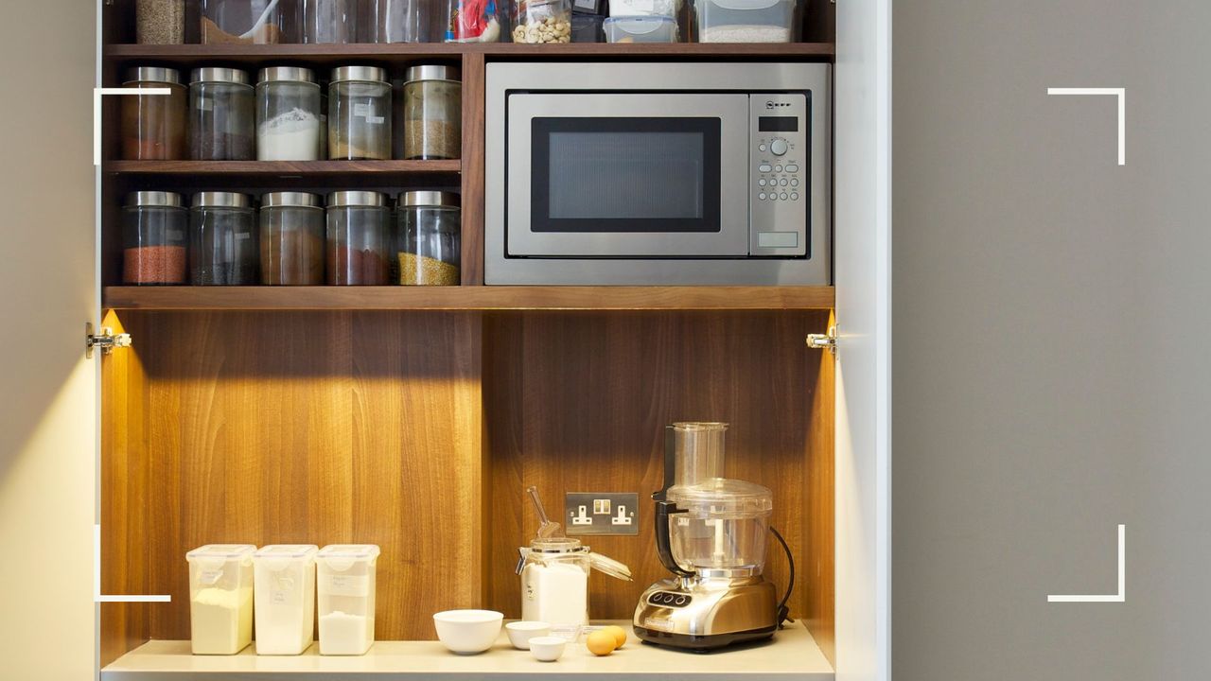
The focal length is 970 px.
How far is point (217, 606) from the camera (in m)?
1.664
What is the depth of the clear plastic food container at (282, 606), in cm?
167.1
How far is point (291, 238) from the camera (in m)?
1.672
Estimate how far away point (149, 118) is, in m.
1.663
